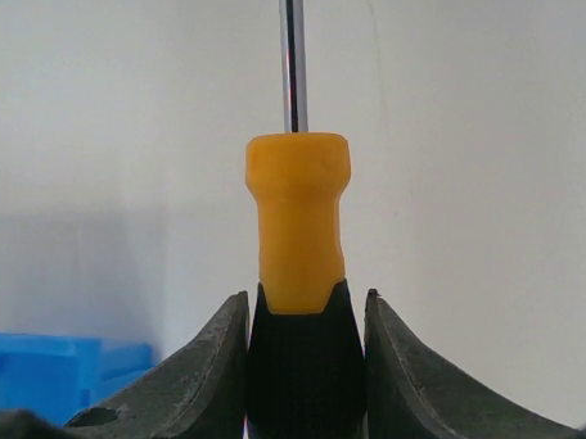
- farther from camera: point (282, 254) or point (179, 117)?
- point (179, 117)
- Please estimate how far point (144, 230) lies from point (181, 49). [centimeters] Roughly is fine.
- about 16 cm
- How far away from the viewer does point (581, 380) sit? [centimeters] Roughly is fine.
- about 39 cm
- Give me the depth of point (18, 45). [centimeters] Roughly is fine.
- about 52 cm
